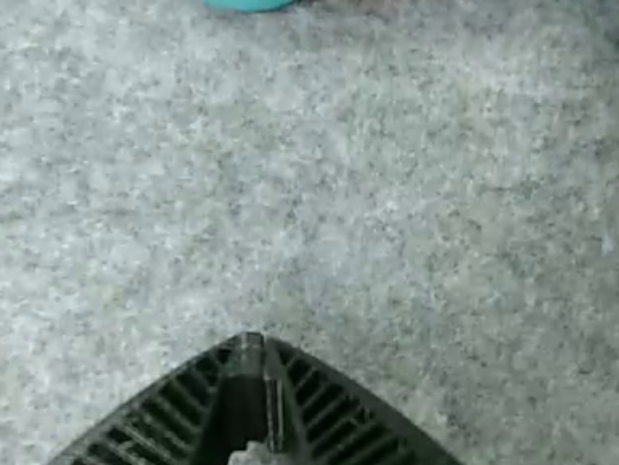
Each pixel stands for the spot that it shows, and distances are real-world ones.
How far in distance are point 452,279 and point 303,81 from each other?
0.047 m

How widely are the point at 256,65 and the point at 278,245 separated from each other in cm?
3.5

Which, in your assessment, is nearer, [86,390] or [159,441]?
[159,441]

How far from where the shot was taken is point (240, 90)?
13.9 centimetres

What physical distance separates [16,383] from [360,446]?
0.234 feet

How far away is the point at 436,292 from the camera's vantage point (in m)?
0.136

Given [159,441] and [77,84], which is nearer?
[159,441]

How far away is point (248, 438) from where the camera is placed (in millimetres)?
114

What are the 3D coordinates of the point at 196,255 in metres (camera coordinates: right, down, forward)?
(-0.021, 0.004, 0.136)

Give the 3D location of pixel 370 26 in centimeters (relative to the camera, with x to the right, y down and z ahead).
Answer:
(1.2, -4.0, 14.0)

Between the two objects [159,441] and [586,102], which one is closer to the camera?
[159,441]

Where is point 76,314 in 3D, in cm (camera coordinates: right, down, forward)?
(-4.3, 1.5, 13.5)

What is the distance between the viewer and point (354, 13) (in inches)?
5.54

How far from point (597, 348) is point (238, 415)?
68 millimetres

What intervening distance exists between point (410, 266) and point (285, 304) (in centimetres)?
2.4

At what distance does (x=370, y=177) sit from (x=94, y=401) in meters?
0.066

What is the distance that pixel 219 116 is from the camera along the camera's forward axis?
139mm

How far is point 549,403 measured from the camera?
13.5 cm

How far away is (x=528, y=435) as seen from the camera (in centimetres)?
13.4

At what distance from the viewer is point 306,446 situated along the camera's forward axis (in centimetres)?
9.5

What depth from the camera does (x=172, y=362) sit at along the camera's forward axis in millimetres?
134
